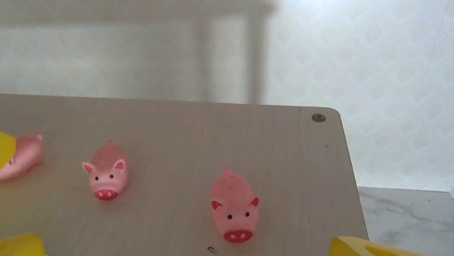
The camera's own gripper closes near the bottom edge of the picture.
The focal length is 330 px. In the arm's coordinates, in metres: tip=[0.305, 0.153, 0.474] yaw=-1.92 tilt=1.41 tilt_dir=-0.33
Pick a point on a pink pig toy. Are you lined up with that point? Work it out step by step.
Pink pig toy: at (235, 210)
Spot straight below the gripper: below the image
Error right in the image ≈ 0.022 m
Error up in the image ≈ 0.086 m
Image right, in the arm's axes = (cos(yaw), sin(yaw)) = (cos(-1.92), sin(-1.92)) = (-0.342, -0.940)
Image up, in the arm's axes = (-sin(yaw), cos(yaw)) = (0.940, -0.342)
Move = error right × image right + error up × image up = 0.022 × (-0.342, -0.940) + 0.086 × (0.940, -0.342) = (0.073, -0.050) m
Target = tip + move = (0.305, 0.153) + (0.073, -0.050) = (0.378, 0.103) m
Distance to move = √(0.073² + (-0.050)²) = 0.088 m
Lined up (within 0.02 m)? 0.088 ≥ 0.02, so no
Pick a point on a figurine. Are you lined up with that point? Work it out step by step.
Figurine: at (29, 153)
Spot straight below the gripper: below the image
Error right in the image ≈ -0.150 m
Error up in the image ≈ 0.170 m
Image right, in the arm's axes = (cos(yaw), sin(yaw)) = (cos(-1.92), sin(-1.92)) = (-0.342, -0.940)
Image up, in the arm's axes = (-sin(yaw), cos(yaw)) = (0.940, -0.342)
Move = error right × image right + error up × image up = -0.150 × (-0.342, -0.940) + 0.170 × (0.940, -0.342) = (0.211, 0.083) m
Target = tip + move = (0.305, 0.153) + (0.211, 0.083) = (0.516, 0.236) m
Distance to move = √(0.211² + 0.083²) = 0.227 m
Lined up (within 0.02 m)? 0.227 ≥ 0.02, so no
